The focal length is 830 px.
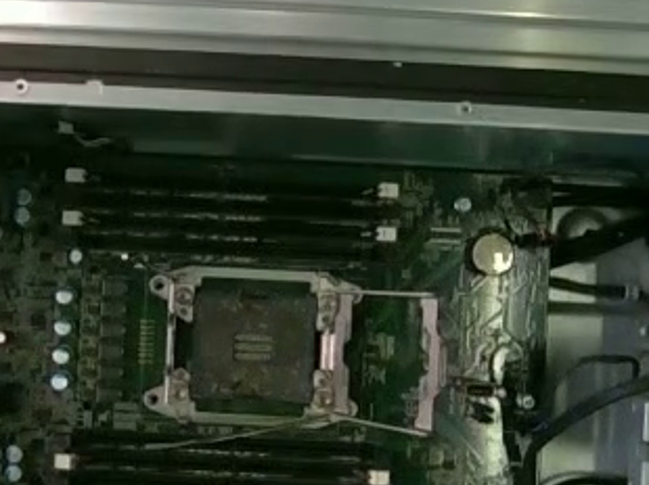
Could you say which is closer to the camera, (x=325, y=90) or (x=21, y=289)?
(x=325, y=90)

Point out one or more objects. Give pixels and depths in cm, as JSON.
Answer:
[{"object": "motherboard", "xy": [15, 377], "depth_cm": 38.8}, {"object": "socket", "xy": [252, 348], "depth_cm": 40.0}]

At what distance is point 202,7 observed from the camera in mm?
432

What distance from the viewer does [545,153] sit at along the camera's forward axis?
1.212ft

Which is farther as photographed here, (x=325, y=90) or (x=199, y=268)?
(x=199, y=268)

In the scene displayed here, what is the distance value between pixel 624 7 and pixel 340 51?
0.150 metres

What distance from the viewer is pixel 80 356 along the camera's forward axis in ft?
1.284

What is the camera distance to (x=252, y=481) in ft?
1.295

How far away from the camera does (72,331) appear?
39.1 cm

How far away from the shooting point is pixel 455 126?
0.886ft

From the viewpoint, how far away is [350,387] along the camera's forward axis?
406 mm

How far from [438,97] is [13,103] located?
5.18 inches

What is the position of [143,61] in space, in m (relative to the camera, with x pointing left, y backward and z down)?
(0.056, -0.253, -0.056)

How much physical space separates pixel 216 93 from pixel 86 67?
41mm

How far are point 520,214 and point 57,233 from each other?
0.226 m

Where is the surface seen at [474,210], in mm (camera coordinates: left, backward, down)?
(-72, -419, -15)

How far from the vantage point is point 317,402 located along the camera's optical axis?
39.6 cm
